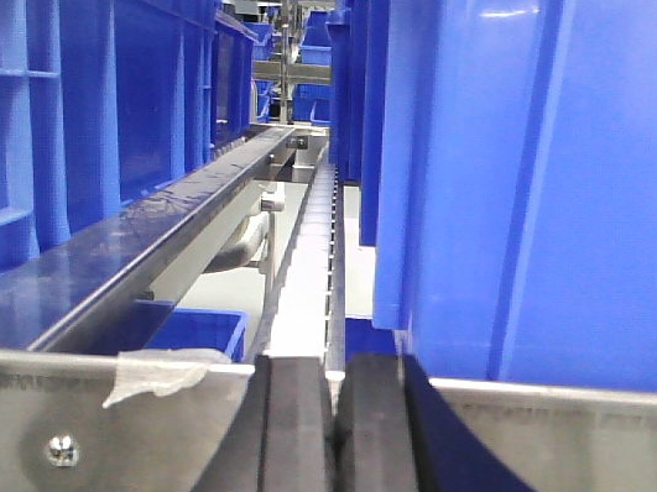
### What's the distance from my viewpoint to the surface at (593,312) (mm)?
approx. 184 mm

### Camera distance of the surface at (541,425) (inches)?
approx. 7.0 in

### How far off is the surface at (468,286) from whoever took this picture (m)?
approx. 0.187 m

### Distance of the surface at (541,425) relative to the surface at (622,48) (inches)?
approx. 4.1 in

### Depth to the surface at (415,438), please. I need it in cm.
approx. 8.9 cm

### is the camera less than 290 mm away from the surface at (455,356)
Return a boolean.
true

